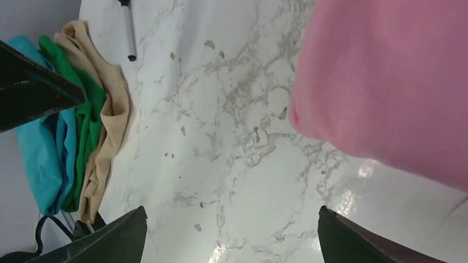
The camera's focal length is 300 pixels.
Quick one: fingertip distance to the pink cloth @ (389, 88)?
102 mm.
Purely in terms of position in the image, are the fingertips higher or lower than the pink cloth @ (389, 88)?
Lower.
